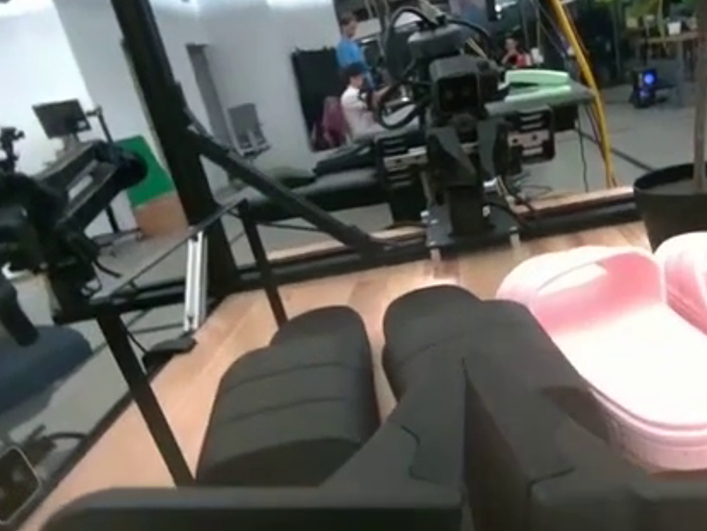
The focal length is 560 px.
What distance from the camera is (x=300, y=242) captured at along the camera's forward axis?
936 millimetres

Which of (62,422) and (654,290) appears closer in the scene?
(654,290)

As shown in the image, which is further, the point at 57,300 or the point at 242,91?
the point at 242,91

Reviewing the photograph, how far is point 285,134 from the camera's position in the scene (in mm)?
5153

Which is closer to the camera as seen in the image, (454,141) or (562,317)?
(562,317)

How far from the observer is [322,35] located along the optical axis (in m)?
4.949

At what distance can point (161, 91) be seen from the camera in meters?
0.751

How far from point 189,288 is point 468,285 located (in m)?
0.374

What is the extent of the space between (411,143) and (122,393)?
0.399 metres

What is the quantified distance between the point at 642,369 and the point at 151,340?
61.5 cm

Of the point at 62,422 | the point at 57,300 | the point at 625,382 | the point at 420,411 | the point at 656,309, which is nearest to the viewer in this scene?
the point at 420,411

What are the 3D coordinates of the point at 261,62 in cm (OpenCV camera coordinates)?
(-81.0, -181.0, 505.5)

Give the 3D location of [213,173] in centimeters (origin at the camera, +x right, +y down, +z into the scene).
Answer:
(-20.0, -13.2, 82.6)

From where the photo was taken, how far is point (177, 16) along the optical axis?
16.365ft

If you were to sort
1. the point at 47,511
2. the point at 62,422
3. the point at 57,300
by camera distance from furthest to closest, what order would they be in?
the point at 57,300
the point at 62,422
the point at 47,511

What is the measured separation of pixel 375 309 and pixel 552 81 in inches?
25.54

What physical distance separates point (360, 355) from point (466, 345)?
68mm

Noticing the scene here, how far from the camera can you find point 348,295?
2.351 feet

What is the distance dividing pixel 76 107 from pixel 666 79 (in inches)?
196.86

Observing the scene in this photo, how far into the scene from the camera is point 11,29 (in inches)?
178.43

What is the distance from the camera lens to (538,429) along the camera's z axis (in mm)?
69

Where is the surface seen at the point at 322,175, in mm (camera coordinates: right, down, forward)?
(-64, -197, 1231)

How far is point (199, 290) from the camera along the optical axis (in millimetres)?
769
